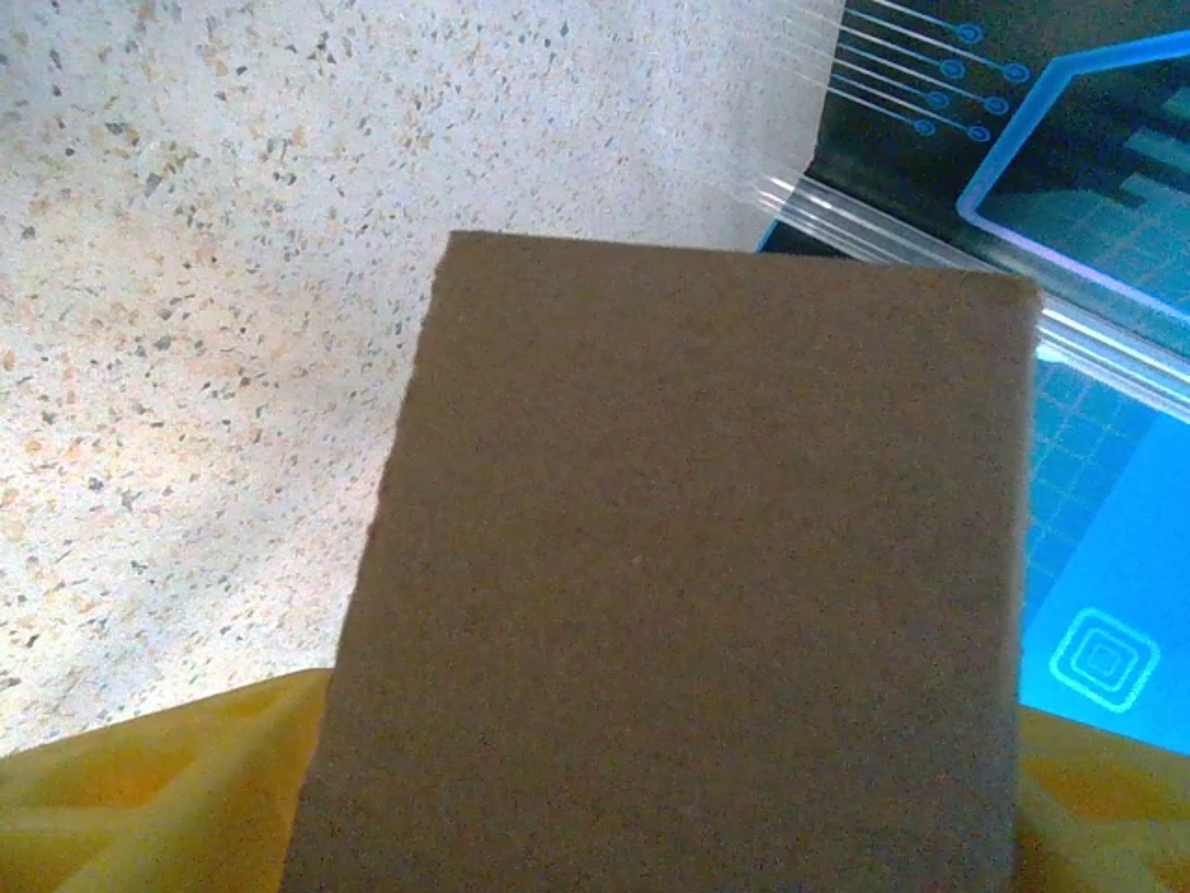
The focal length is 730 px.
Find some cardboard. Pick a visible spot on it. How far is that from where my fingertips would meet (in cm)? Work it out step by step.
Where the fingertips would meet: at (604, 711), depth ≈ 9.3 cm
Cardboard: at (679, 633), depth ≈ 5.7 cm
Forward = object depth − fingertip depth = 5.7 − 9.3 = -3.6 cm
Right of the fingertips ≈ 0.5 cm
Down from the fingertips ≈ -1.9 cm
Total distance = √(forward² + right² + down²) = √((-3.6)² + 0.5² + (-1.9)²) = 4.1 cm
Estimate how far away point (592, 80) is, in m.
0.253
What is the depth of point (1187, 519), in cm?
67.1
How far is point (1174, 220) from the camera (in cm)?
52.3
